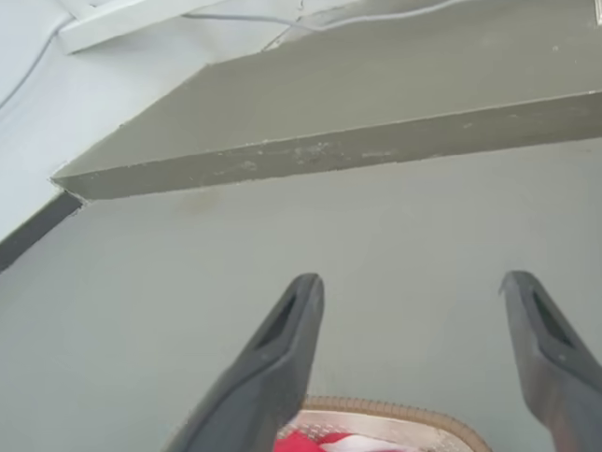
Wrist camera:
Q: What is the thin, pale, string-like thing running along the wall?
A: It looks like a white cable or cord.
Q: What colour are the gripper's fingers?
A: Dark grey
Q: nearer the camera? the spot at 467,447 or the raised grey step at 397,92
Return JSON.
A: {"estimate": "spot at 467,447"}
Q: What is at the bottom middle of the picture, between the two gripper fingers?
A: A tan-rimmed container with red and white contents
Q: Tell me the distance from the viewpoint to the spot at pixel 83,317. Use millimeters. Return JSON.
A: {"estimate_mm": 812}
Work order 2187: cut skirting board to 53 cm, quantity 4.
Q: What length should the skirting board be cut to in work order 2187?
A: The skirting board should be cut to 53 cm.
